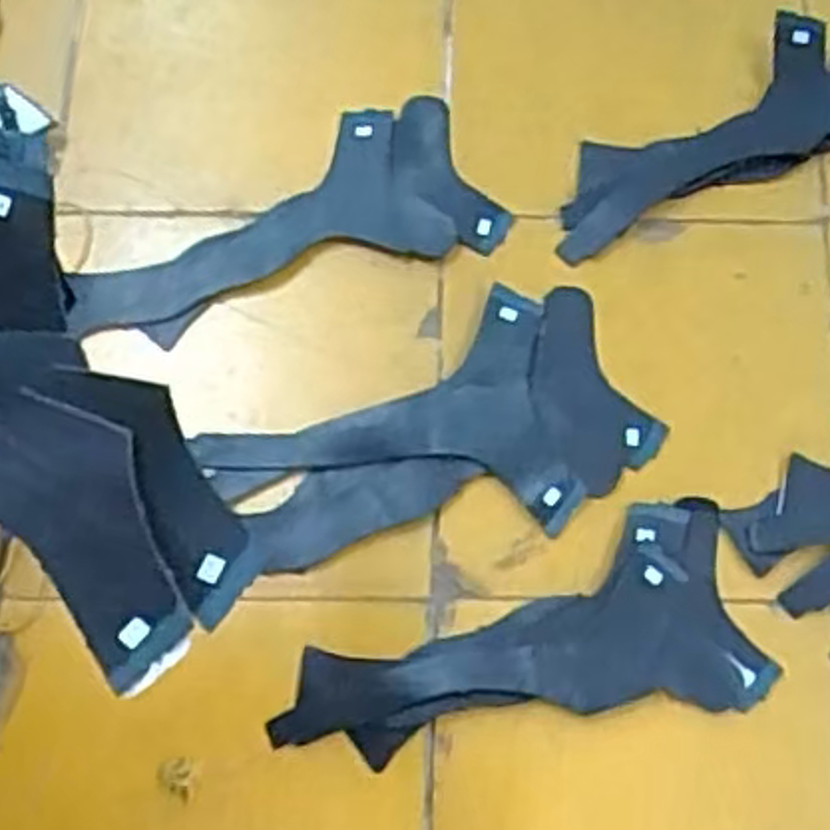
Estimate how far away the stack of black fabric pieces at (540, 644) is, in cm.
52.2
